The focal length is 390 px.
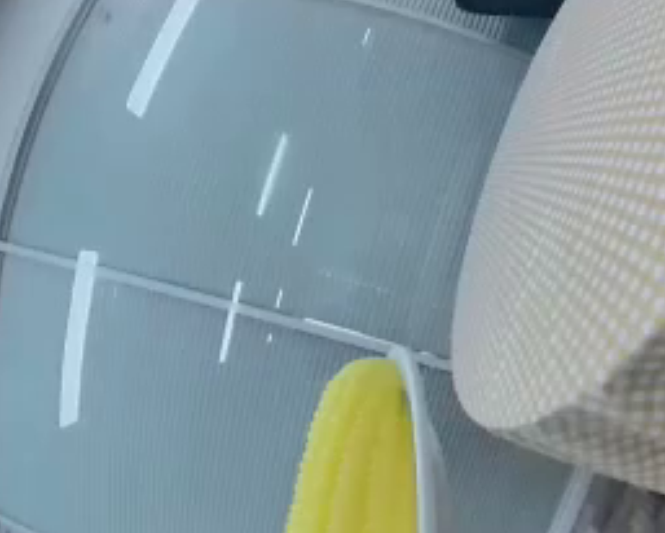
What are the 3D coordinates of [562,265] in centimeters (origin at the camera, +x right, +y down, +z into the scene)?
(26.2, -1.3, 40.7)

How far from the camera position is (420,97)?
1233 millimetres

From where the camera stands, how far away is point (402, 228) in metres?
1.206

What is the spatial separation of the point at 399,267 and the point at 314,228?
0.929 ft

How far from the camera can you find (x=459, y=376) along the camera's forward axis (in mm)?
718

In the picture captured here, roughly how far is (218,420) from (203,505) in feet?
1.062

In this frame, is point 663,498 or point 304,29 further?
point 304,29

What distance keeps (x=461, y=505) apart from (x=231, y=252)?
1123 mm

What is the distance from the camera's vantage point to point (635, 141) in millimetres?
323

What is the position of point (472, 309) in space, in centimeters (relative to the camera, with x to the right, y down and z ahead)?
(28.9, 8.2, 78.2)

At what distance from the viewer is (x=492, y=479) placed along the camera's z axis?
1.088m

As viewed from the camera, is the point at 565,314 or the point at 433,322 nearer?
the point at 565,314

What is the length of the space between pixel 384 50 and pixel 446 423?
3.995 feet

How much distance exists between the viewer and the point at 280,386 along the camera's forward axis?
47.45 inches

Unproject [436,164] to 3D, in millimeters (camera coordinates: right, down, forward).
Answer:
(306, -325, 1211)

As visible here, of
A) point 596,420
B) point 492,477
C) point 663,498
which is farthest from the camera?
point 492,477

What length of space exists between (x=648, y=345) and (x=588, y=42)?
561 millimetres

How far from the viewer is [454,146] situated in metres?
1.209

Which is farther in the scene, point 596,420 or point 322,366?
point 322,366

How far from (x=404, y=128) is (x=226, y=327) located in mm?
818

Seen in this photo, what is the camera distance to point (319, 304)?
3.995 ft

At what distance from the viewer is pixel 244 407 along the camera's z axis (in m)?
1.212

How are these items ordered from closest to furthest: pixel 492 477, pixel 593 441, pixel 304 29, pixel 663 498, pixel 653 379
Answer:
pixel 653 379, pixel 593 441, pixel 663 498, pixel 492 477, pixel 304 29
